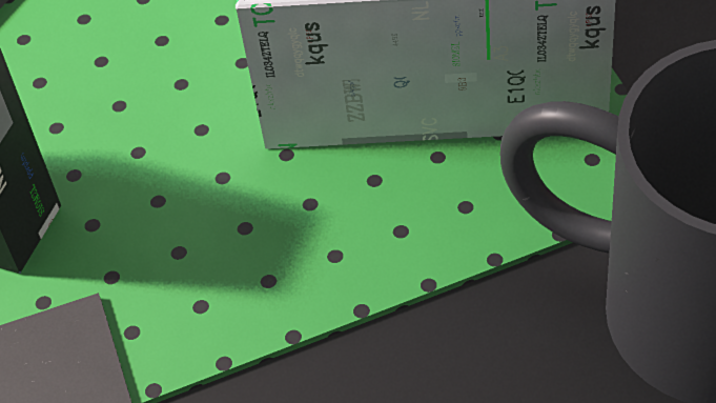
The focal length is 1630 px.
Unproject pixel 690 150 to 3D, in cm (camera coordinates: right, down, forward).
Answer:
(9.9, -1.5, 48.5)

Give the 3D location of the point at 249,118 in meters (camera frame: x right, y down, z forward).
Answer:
(-0.037, -0.028, 0.558)

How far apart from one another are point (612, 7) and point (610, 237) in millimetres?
70

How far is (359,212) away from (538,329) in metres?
0.072

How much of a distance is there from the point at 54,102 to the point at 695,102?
0.228 m

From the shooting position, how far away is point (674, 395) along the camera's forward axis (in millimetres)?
482

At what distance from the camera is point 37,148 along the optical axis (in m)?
0.516

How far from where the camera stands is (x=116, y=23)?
23.24 inches

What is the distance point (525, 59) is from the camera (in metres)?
0.512

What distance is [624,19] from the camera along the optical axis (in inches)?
22.63

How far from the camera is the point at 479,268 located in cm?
51.3

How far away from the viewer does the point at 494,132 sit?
21.32 inches

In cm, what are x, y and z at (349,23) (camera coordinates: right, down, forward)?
(-0.3, -5.5, 49.9)

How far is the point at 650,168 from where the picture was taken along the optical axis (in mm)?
481

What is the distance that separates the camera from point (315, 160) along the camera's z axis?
545 millimetres
